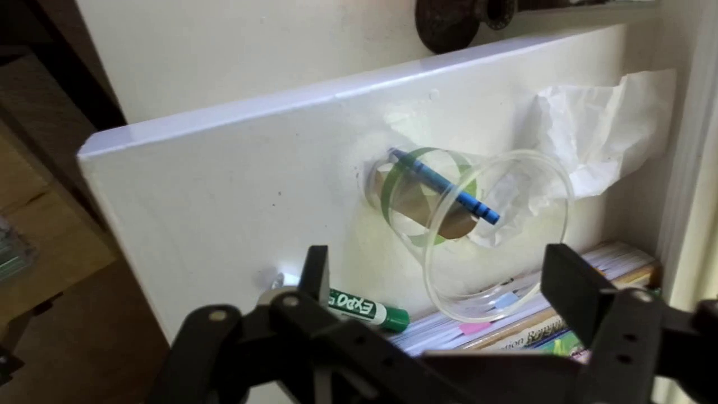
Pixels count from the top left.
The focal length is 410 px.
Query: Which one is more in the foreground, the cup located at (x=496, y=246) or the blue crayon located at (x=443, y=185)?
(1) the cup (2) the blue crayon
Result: (2) the blue crayon
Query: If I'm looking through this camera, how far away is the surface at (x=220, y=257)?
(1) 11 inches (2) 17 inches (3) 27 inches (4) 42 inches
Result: (1) 11 inches
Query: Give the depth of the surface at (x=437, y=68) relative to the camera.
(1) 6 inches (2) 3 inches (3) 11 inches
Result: (3) 11 inches
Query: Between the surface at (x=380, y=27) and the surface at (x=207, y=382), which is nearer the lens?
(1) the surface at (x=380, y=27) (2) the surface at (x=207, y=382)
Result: (2) the surface at (x=207, y=382)
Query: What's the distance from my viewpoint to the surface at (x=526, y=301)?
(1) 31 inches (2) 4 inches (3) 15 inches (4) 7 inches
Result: (3) 15 inches
